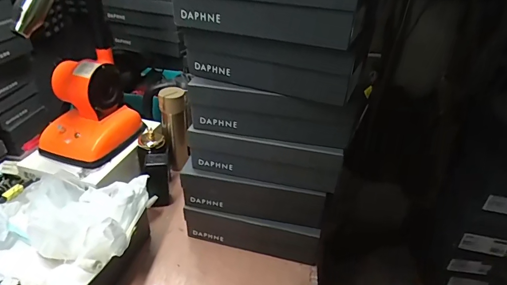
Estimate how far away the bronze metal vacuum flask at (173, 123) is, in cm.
96.5
